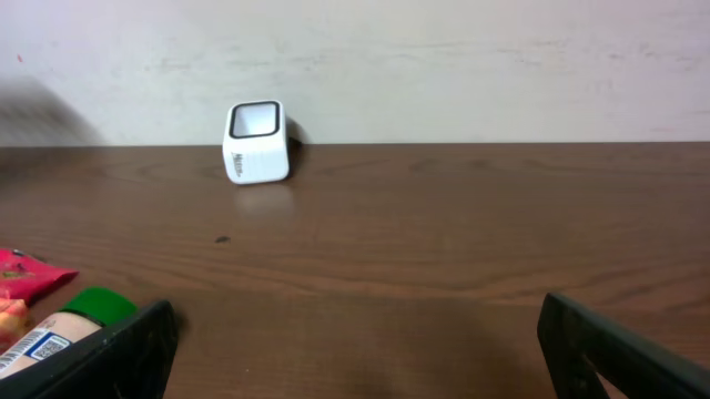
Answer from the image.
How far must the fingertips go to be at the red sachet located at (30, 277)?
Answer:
0.403 meters
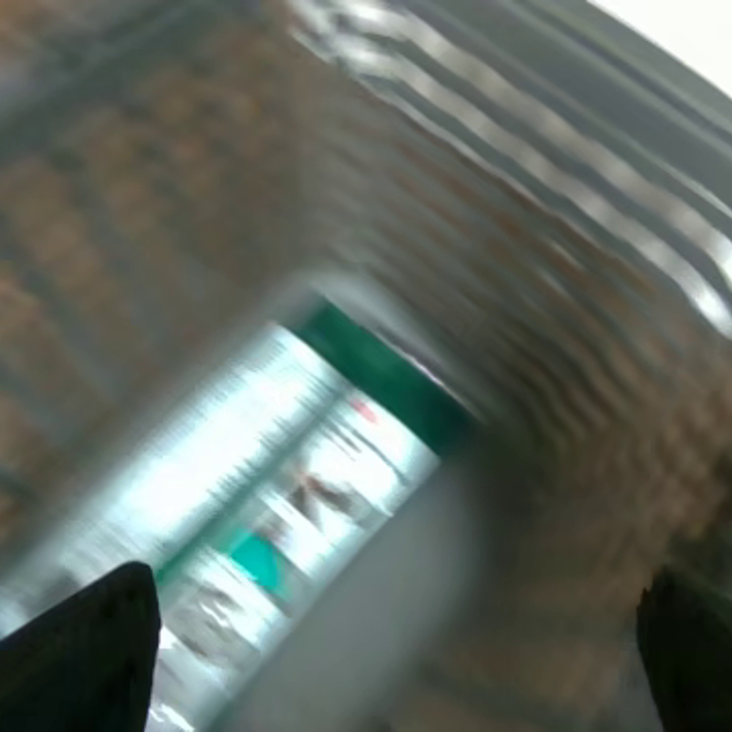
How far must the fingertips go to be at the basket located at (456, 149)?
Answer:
0.282 meters
